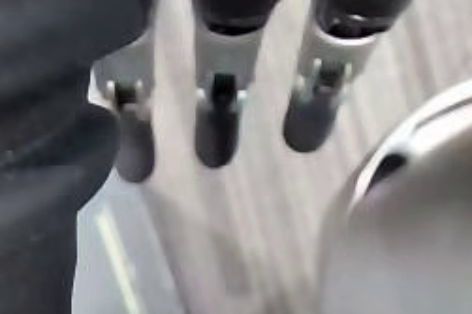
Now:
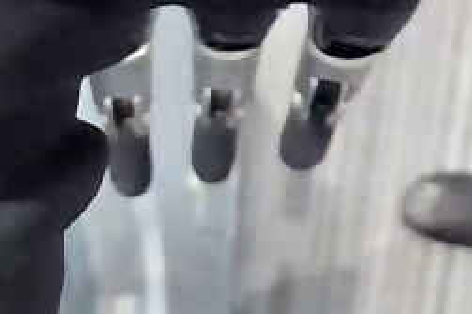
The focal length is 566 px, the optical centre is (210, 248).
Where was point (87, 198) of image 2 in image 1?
on the gripper
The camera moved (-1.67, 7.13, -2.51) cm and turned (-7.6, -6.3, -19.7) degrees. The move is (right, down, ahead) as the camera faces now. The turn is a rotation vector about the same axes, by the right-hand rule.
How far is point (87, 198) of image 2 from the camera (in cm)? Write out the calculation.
Same point in image 1: it moves with the camera, so can't triangulate
Estimated depth ≈ 6.5 cm
